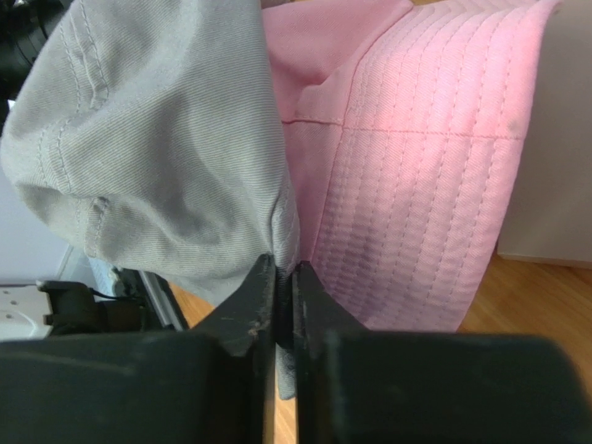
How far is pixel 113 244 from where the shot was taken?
151 mm

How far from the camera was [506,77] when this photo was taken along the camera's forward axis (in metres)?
0.13

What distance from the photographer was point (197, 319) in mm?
518

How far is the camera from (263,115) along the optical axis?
121 mm

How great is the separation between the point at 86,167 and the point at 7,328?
0.41 meters

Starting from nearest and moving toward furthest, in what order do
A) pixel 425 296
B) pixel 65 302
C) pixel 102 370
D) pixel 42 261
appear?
pixel 102 370 → pixel 425 296 → pixel 65 302 → pixel 42 261

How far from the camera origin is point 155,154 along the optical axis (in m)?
0.13

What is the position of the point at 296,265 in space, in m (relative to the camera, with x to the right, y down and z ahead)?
(0.000, 0.014, 0.131)

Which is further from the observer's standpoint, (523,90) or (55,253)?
(55,253)

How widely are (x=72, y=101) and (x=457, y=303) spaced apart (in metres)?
0.16

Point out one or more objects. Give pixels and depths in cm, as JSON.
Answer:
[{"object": "grey hat", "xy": [159, 139], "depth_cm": 12.8}, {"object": "pink hat", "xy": [409, 166], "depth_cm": 14.1}]

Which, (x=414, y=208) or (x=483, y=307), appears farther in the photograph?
(x=483, y=307)

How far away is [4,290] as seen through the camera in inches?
18.02

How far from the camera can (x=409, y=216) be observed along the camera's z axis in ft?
0.47

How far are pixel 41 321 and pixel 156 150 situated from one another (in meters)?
0.43

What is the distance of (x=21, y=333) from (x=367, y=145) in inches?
18.84

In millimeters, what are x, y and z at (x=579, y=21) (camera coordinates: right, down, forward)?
(189, -134, 265)

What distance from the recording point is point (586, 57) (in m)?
0.26
